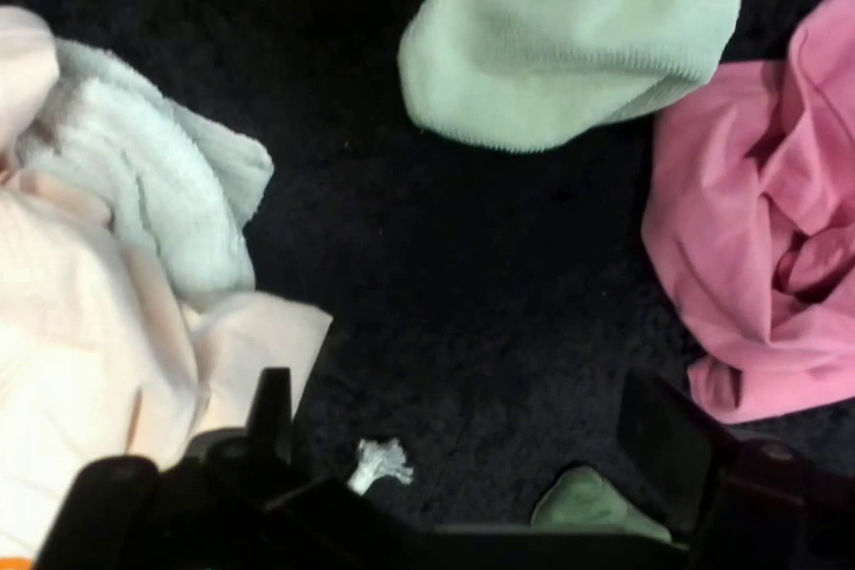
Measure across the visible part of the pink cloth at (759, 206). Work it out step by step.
Physical span: about 17.4 cm
Edge pixels: (759, 62), (759, 418)
Span in pixels = 418 - 62 = 356 px
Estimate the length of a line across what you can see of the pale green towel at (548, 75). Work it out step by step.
Physical span: about 12.2 cm
Edge pixels: (401, 75), (710, 75)
Span in pixels = 710 - 401 = 309 px
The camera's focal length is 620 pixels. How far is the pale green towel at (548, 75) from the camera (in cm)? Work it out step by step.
Distance from the camera = focal length * physical span / span in pixels = 620 * 12.2 / 309 = 24.5 cm
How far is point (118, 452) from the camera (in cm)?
21.5
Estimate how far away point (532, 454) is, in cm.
35.6
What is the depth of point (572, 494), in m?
0.35
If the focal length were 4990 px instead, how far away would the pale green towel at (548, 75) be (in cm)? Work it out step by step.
Distance from the camera = focal length * physical span / span in pixels = 4990 * 12.2 / 309 = 197.0 cm
